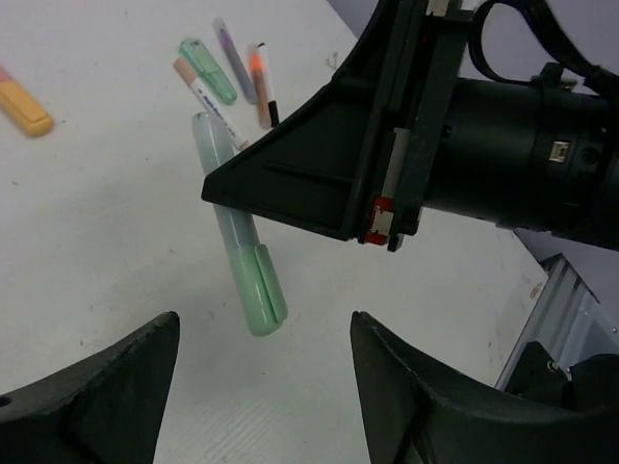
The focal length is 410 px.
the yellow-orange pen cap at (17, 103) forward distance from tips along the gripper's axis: 9in.
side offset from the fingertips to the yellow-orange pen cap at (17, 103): 8in left.
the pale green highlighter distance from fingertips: 2in.
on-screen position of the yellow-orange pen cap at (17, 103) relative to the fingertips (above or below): Above.
